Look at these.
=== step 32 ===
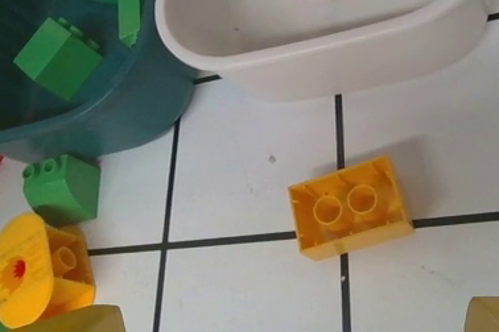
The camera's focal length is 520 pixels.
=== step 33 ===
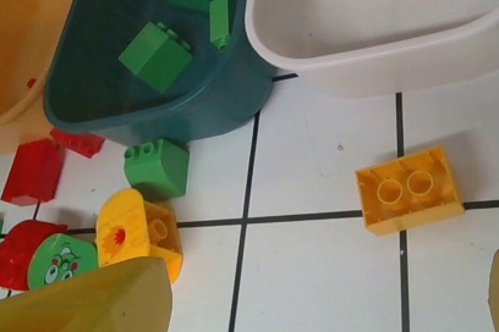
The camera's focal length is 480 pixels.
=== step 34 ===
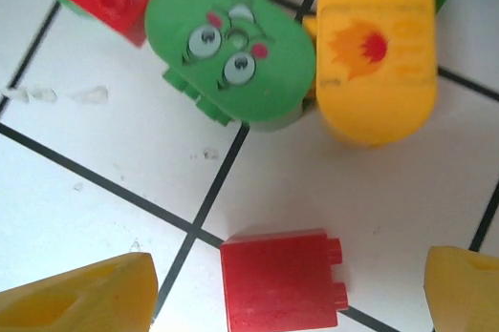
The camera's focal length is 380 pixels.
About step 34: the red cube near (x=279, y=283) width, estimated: 3.9 centimeters
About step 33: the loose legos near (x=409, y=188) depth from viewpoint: 24.1 centimeters
